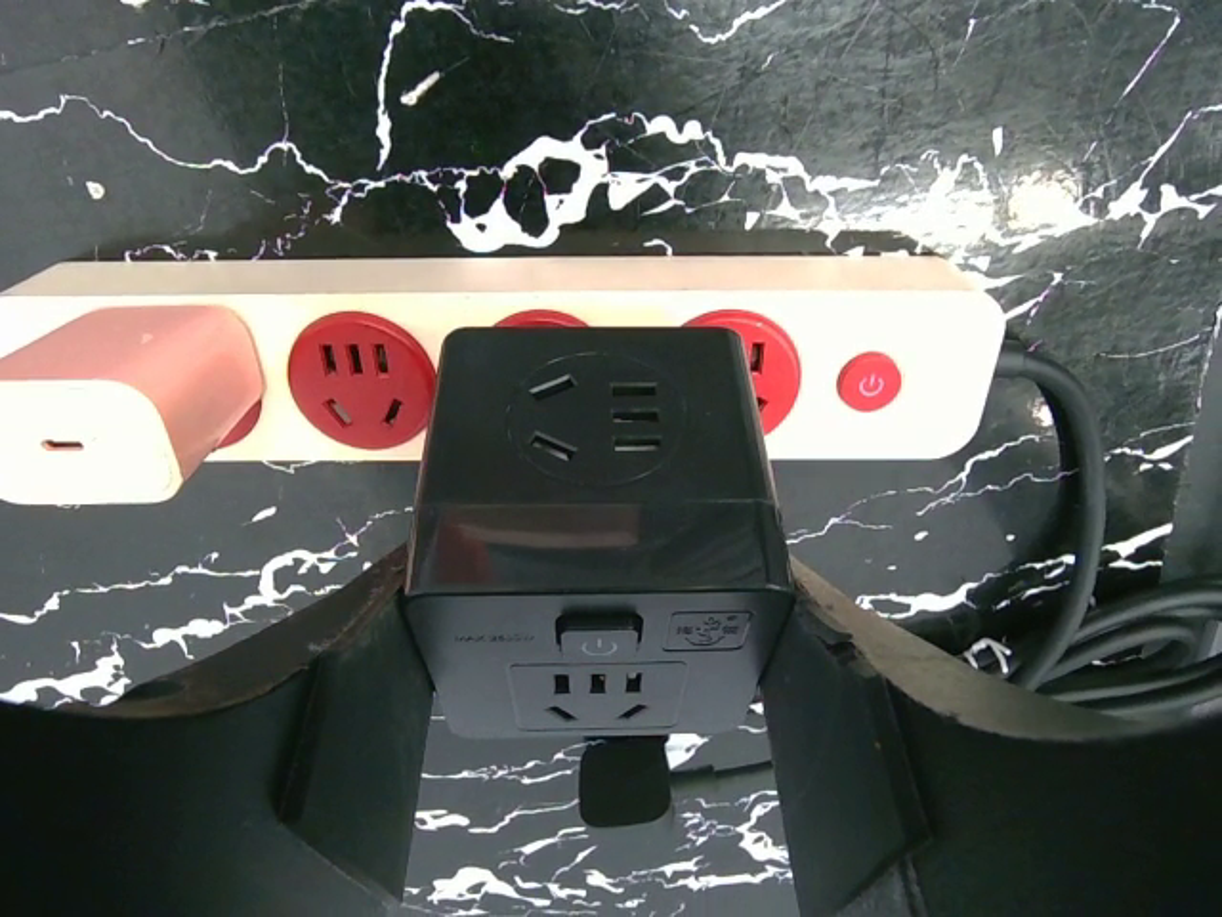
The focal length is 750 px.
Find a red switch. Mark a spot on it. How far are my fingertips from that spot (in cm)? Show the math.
Where the fingertips would meet: pixel (604, 562), depth ≈ 14.9 cm
Red switch: pixel (871, 381), depth ≈ 18.2 cm
Ahead = object depth - fingertip depth = 18.2 - 14.9 = 3.3 cm
Right of the fingertips ≈ 6.5 cm
Down from the fingertips ≈ -4.0 cm
Straight-line distance = sqrt(ahead^2 + right^2 + down^2) = sqrt(3.3^2 + 6.5^2 + (-4.0)^2) = 8.3 cm
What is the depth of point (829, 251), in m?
0.197
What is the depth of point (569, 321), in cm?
17.6
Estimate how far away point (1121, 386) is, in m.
0.217
